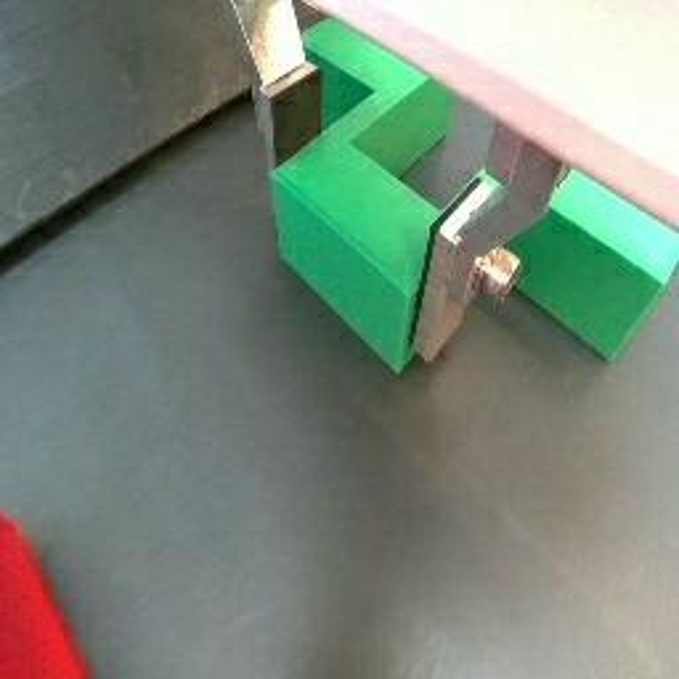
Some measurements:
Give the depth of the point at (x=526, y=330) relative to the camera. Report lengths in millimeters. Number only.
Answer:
148
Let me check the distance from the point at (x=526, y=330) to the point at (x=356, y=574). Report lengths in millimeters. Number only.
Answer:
89
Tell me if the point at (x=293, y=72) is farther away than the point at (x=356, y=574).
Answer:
Yes
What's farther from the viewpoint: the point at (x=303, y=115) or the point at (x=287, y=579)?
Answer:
point at (x=303, y=115)
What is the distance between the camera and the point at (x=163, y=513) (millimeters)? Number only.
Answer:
119
